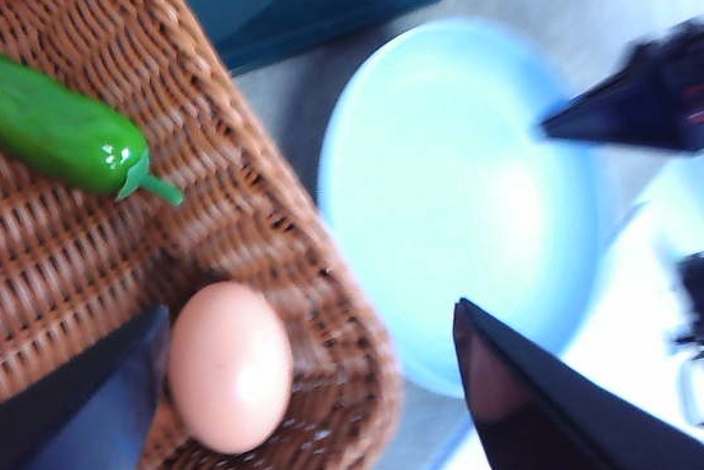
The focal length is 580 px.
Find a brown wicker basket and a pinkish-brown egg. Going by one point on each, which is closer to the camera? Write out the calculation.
Brown wicker basket: pixel (62, 252), depth: about 22.3 cm
Pinkish-brown egg: pixel (229, 368), depth: about 20.3 cm
Comparison: 20.3 < 22.3
Closer: pinkish-brown egg
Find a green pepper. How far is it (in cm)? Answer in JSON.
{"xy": [22, 113], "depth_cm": 19.9}
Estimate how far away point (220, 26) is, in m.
0.30
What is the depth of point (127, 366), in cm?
9.9
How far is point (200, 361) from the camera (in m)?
0.20
